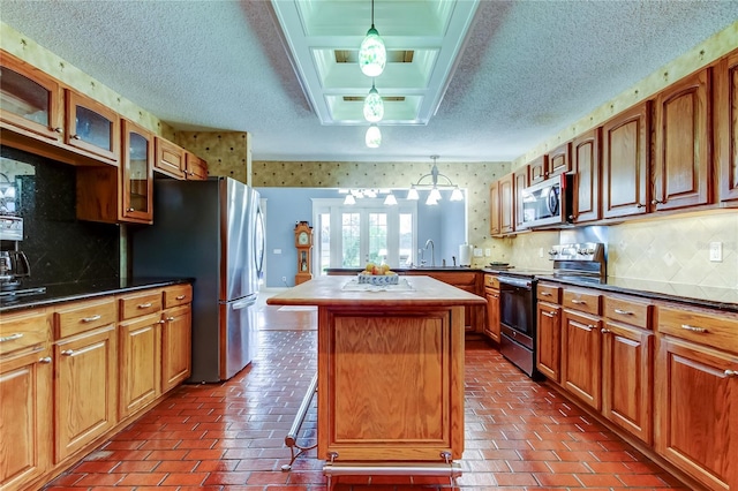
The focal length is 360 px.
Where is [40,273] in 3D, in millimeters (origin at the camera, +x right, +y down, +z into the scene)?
(-2113, 182, 2312)

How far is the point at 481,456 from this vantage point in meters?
1.93

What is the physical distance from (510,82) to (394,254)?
240 inches

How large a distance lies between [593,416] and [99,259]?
3.74 meters

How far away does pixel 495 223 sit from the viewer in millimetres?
4871

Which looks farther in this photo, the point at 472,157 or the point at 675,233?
the point at 472,157

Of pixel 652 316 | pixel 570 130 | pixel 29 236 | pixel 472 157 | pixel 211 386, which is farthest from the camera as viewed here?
pixel 472 157

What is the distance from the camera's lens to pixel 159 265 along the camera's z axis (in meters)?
2.96

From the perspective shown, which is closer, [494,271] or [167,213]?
[167,213]

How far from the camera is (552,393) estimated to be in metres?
2.80

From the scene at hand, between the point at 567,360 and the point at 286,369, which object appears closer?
the point at 567,360

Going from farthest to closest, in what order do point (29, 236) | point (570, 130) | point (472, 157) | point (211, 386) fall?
point (472, 157)
point (570, 130)
point (211, 386)
point (29, 236)

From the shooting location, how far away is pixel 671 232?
97.2 inches

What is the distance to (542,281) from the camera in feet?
9.77

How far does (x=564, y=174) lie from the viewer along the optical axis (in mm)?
3086

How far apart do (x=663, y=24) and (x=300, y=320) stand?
503 centimetres

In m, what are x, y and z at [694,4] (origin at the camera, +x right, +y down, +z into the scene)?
(1.67, -1.24, 1.84)

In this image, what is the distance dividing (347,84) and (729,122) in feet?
7.38

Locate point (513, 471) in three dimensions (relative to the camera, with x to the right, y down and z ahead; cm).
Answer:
(73, 114, 181)

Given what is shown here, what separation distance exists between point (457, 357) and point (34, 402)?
1.91 meters

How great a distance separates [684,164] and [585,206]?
0.92 meters

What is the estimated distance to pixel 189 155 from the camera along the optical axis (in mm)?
3451

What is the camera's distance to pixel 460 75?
8.46 feet
